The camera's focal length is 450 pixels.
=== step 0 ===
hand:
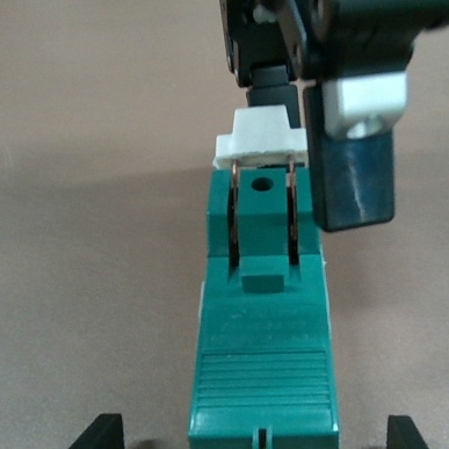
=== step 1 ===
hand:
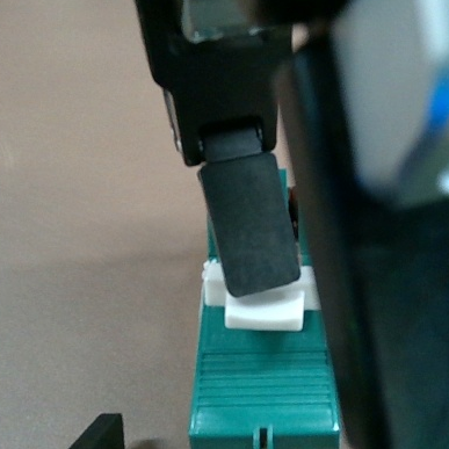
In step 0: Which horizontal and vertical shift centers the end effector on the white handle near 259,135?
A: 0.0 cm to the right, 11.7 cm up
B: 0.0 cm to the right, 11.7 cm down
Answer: A
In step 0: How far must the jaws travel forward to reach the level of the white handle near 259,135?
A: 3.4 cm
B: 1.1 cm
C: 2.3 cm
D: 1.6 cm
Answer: A
